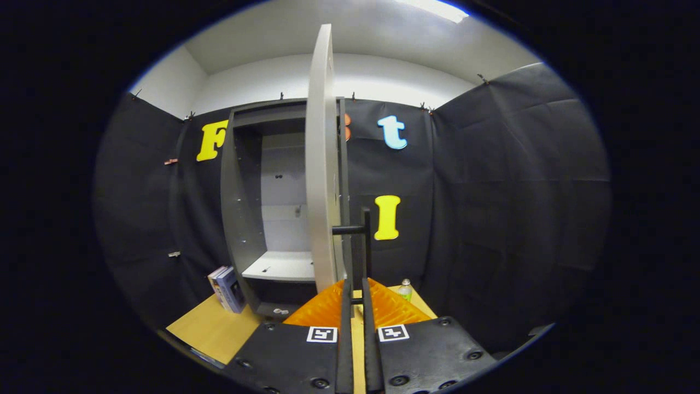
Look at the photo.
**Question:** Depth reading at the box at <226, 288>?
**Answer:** 520 millimetres

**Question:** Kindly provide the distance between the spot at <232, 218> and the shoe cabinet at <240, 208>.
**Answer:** 71 millimetres

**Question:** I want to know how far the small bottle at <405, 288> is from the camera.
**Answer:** 602 millimetres

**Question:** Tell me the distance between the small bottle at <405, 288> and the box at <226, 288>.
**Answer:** 735 millimetres

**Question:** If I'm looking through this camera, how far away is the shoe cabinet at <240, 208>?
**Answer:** 528 millimetres

